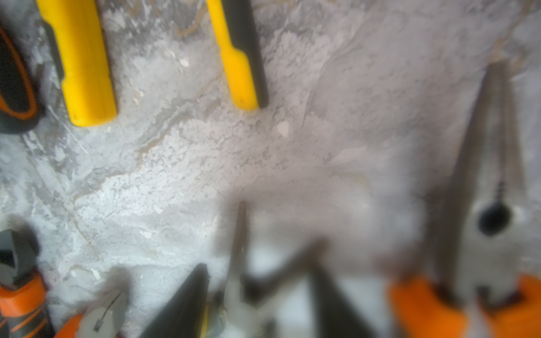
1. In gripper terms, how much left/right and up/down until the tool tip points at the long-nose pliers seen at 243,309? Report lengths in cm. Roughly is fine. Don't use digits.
one centimetre to the left, two centimetres down
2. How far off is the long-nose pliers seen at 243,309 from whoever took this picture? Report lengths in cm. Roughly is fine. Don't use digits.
ten centimetres
